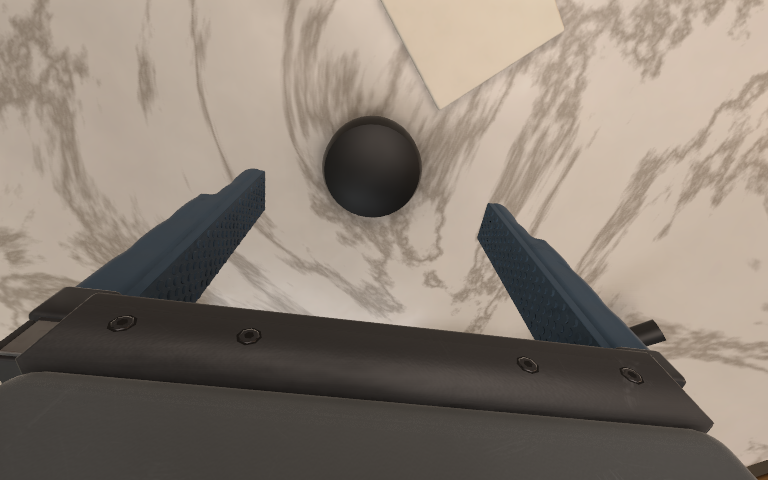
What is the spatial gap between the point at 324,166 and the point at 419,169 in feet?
0.259

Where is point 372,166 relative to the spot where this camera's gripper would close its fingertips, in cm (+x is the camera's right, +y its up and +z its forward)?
(-0.5, 3.9, 7.6)

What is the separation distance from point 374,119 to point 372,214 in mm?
79

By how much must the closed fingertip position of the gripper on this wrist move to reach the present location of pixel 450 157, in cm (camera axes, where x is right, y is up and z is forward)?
(6.4, 5.4, 10.8)

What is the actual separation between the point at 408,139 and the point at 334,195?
0.078m

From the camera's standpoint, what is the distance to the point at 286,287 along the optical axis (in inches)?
14.83

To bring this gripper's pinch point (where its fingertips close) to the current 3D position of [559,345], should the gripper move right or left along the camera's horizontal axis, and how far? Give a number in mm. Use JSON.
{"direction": "right", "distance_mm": 46}

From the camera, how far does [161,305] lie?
0.243 ft

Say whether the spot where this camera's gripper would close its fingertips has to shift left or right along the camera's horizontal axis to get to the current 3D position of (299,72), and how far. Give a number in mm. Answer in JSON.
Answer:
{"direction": "left", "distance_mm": 63}

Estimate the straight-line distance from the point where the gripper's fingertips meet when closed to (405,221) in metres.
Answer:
0.139

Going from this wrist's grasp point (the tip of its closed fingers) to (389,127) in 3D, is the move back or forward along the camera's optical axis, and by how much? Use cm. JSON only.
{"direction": "forward", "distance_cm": 7.1}

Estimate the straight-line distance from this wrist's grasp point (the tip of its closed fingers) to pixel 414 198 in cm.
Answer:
13.2

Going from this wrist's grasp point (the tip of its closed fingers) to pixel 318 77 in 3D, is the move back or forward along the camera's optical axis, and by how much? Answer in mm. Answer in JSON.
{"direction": "forward", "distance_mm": 76}

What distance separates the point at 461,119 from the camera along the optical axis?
0.301 metres

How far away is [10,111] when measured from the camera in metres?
0.291

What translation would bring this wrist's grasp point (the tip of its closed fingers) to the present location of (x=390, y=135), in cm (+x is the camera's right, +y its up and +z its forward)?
(1.0, 6.3, 7.1)

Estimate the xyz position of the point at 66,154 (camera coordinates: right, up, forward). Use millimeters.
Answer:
(-278, 75, 308)

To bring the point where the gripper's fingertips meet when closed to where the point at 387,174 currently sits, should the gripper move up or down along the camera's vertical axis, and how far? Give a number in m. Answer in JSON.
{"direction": "up", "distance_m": 0.033}

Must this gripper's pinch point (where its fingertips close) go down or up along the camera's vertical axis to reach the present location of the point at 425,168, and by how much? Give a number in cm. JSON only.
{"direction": "up", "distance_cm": 4.5}

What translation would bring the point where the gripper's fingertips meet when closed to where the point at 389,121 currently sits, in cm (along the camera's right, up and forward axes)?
(0.9, 7.7, 7.9)
